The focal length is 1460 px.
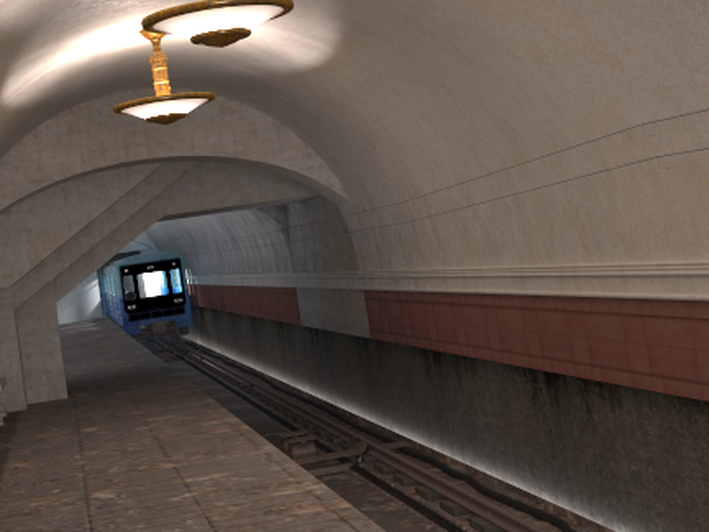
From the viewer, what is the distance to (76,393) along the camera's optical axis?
21623 millimetres

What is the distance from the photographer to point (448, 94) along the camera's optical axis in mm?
12845

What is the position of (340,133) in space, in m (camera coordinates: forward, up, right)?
(17.24, 1.57, -0.17)

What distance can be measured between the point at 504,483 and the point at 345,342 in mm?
7835

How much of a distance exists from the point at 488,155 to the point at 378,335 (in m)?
7.03

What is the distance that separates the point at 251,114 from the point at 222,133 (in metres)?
0.47

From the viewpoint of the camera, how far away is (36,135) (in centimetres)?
1850

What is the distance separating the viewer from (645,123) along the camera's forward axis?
9605mm

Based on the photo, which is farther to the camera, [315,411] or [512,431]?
[315,411]

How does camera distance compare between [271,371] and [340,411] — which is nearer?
[340,411]

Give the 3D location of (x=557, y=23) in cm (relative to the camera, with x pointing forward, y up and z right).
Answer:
(981, 163, 137)

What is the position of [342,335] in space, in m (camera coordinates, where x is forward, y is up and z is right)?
(22.82, -1.07, -0.20)

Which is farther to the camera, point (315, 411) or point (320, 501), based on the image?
point (315, 411)

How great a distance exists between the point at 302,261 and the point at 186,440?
1087cm

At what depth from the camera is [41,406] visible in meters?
20.2

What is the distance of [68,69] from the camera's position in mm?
14966

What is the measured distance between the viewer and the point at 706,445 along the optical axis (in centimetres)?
1030

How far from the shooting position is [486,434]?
15653mm

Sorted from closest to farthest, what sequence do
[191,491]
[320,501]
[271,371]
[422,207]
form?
[320,501]
[191,491]
[422,207]
[271,371]

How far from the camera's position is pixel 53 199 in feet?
63.7

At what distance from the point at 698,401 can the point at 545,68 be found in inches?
101

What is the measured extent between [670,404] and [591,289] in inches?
48.9

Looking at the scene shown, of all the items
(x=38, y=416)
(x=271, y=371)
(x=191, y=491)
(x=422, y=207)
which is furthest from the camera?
(x=271, y=371)
